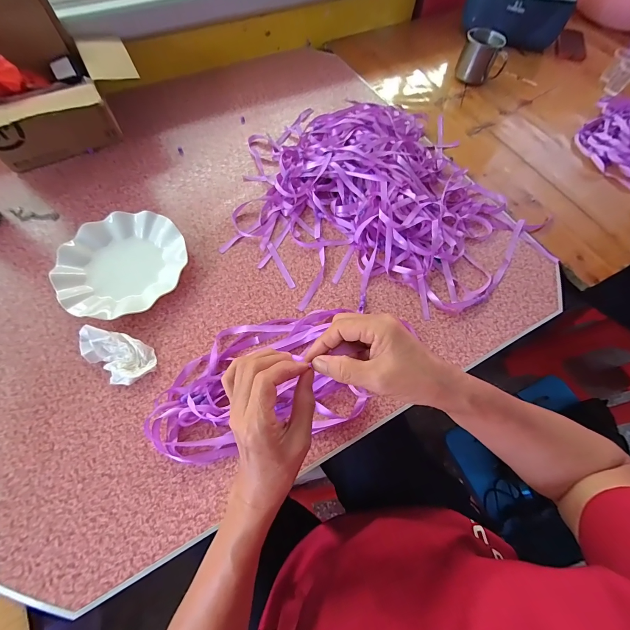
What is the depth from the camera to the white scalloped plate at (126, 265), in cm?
46.4
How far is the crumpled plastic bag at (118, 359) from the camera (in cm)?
40.5
